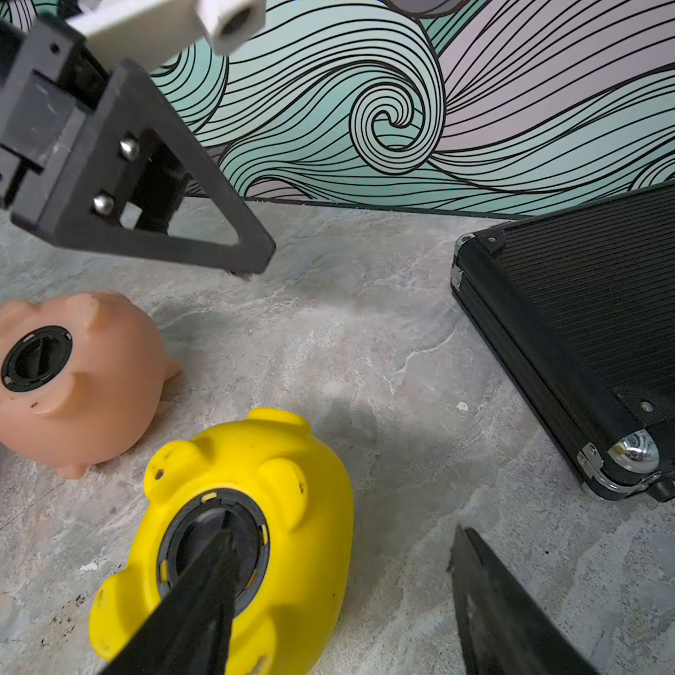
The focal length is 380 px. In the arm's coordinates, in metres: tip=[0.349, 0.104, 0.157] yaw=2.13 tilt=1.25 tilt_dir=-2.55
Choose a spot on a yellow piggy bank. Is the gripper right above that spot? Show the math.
Yellow piggy bank: pixel (256, 479)
Spot straight below the gripper: (359, 651)
Offset right in the picture ≈ -0.040 m
Offset up in the picture ≈ 0.042 m
Picture right, in the arm's axes = (cos(yaw), sin(yaw)) = (cos(2.13), sin(2.13)) = (-0.531, 0.848)
Picture up, in the arm's axes = (-sin(yaw), cos(yaw)) = (-0.848, -0.531)
Move = offset right · picture right + offset up · picture up = -0.040 · (-0.531, 0.848) + 0.042 · (-0.848, -0.531) = (-0.014, -0.056) m
New position = tip + move = (0.349, 0.104) + (-0.014, -0.056) = (0.335, 0.048) m
Distance to move = √((-0.014)² + (-0.056)²) = 0.058 m
Lined up (within 0.02 m)? 0.058 ≥ 0.02, so no
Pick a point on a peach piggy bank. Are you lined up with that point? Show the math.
Peach piggy bank: pixel (64, 395)
Spot straight below the gripper: (359, 651)
Offset right in the picture ≈ -0.160 m
Offset up in the picture ≈ 0.094 m
Picture right, in the arm's axes = (cos(yaw), sin(yaw)) = (cos(2.13), sin(2.13)) = (-0.531, 0.848)
Picture up, in the arm's axes = (-sin(yaw), cos(yaw)) = (-0.848, -0.531)
Move = offset right · picture right + offset up · picture up = -0.160 · (-0.531, 0.848) + 0.094 · (-0.848, -0.531) = (0.005, -0.186) m
New position = tip + move = (0.349, 0.104) + (0.005, -0.186) = (0.354, -0.082) m
Distance to move = √(0.005² + (-0.186)²) = 0.186 m
Lined up (within 0.02 m)? 0.186 ≥ 0.02, so no
